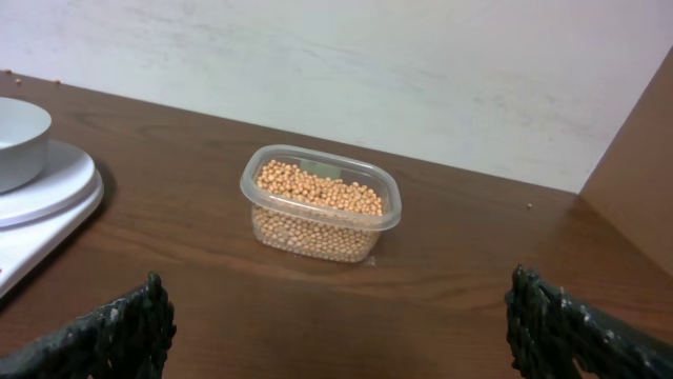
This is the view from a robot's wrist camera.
> Which side should the white scale at (53,203) be moved toward, right or left in this photo, to come in line with the gripper?
Right
> As seen in the frame, should the white scale at (53,203) be carried up or down to reach the bowl at (24,117)?
Up
> Is advancing the gripper 8 centimeters enough to take its fingertips past the white scale at (53,203)?
No
> If the robot moves its gripper to the left, does the gripper head away from the bowl at (24,117)?
No
